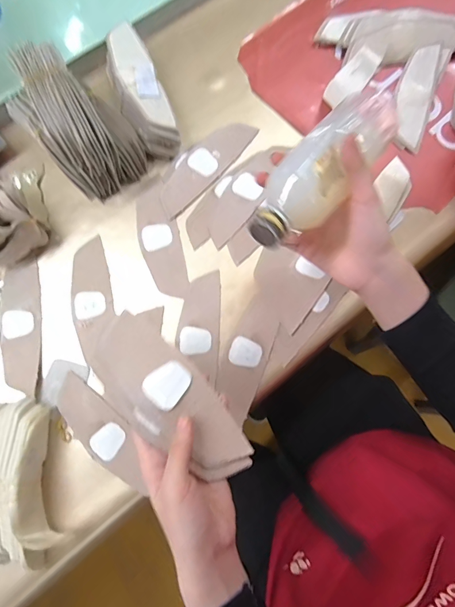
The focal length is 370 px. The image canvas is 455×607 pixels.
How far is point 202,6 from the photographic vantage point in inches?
22.38

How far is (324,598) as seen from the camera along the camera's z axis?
0.359m

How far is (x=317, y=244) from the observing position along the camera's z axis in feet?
1.228

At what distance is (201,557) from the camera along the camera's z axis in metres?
0.286

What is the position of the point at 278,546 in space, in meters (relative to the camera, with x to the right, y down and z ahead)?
(0.061, 0.292, 0.441)

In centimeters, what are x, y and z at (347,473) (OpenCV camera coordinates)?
(14.2, 20.2, 43.3)

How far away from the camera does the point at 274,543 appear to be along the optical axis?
1.463 ft

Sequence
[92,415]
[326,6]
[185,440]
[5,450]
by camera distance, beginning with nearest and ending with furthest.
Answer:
[185,440], [5,450], [92,415], [326,6]

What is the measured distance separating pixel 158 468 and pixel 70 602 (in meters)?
1.019

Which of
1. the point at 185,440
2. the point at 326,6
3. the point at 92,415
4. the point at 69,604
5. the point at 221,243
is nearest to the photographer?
the point at 185,440

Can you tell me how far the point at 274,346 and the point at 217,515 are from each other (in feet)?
0.661

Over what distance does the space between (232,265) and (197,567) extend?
1.057 ft

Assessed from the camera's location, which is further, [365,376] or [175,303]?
[365,376]

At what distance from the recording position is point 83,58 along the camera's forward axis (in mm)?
541

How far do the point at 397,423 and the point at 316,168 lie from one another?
400 mm

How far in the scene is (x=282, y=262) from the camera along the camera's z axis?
0.468 meters

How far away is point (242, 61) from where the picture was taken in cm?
54.9

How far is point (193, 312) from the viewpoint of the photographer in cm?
46.3

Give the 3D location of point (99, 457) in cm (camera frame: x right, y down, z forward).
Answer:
(-14.8, 17.9, 42.6)

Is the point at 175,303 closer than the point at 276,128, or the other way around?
the point at 175,303

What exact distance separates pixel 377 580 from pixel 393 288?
10.35 inches

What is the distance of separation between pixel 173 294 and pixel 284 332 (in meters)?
0.148

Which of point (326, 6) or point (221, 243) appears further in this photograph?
point (326, 6)
